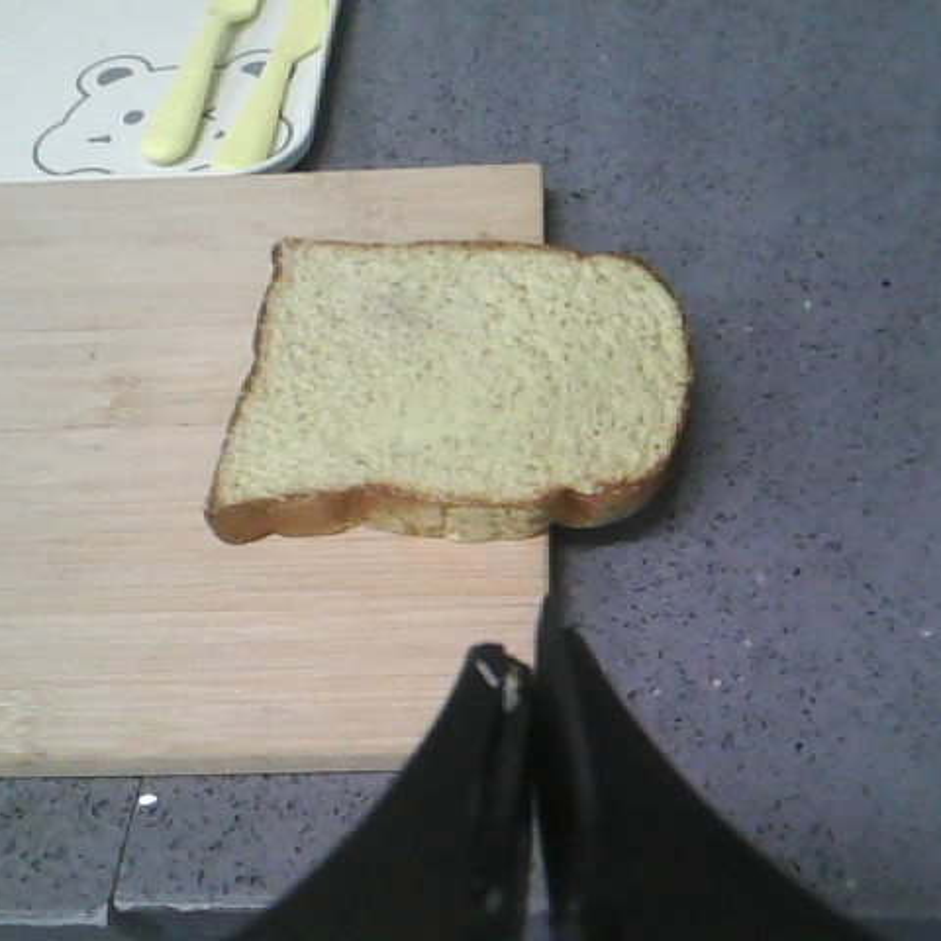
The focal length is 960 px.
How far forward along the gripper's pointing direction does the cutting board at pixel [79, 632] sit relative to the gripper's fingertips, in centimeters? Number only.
14.2

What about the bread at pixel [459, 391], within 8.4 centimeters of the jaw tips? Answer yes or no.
No

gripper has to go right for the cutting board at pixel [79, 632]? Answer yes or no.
No

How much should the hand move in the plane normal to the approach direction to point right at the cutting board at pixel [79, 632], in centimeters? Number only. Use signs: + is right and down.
[-12.7, 7.5]

